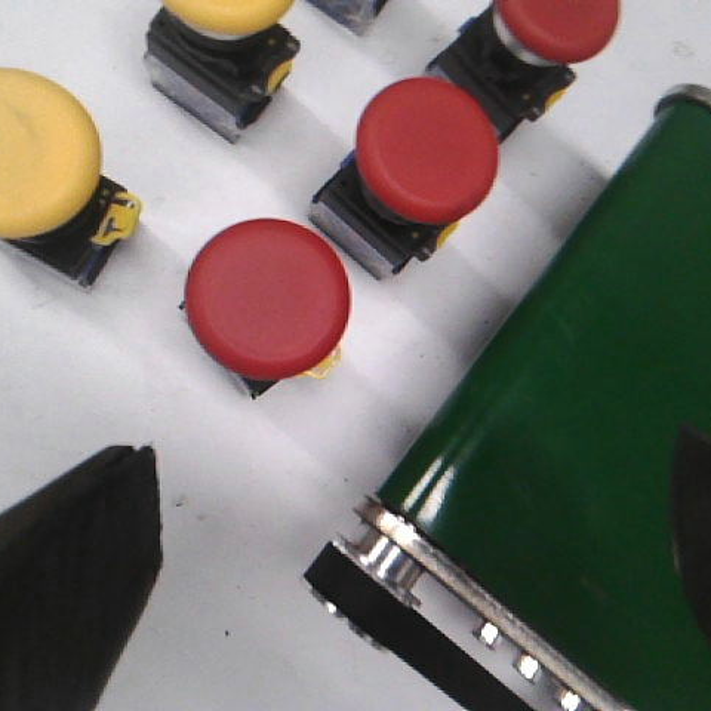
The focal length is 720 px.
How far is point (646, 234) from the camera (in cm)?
20.7
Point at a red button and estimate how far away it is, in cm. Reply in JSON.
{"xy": [267, 285], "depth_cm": 17.0}
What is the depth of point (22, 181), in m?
0.159
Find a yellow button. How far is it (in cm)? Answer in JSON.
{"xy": [19, 144], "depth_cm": 16.0}
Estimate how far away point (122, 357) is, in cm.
22.9
